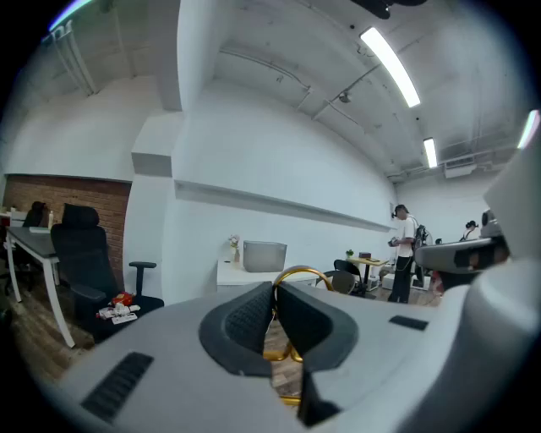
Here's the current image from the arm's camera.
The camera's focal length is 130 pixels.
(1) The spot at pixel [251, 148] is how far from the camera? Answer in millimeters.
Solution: 1361mm.
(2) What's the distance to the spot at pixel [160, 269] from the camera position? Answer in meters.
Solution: 0.836m.
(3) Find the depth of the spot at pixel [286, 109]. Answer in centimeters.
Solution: 169.1cm.
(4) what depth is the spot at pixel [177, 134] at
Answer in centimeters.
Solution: 87.0cm.
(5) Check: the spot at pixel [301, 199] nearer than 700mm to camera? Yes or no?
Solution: No.
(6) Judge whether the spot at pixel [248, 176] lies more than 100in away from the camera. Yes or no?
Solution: No.
